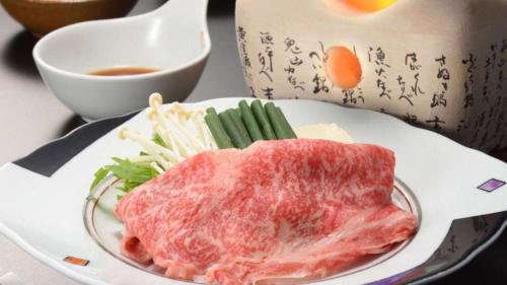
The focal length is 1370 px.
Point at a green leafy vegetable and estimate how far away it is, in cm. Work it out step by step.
Position in the image: (125, 173)
Edges: (95, 174), (157, 173)
Size in the image = sqrt((157 - 95)**2 + (174 - 173)**2) = 62 px
Actual size ~ 3.0 cm
Distance = focal length * actual size / size in the image = 1370 * 3.0 / 62 = 66.3 cm
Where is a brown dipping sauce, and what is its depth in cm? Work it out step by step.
Position in the image: (124, 71)
Edges: (88, 73), (159, 69)
Size in the image = sqrt((159 - 88)**2 + (73 - 69)**2) = 71 px
Actual size ~ 4.3 cm
Distance = focal length * actual size / size in the image = 1370 * 4.3 / 71 = 83.0 cm
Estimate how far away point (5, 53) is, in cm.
92.0
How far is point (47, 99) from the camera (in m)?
0.836
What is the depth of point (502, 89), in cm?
70.5
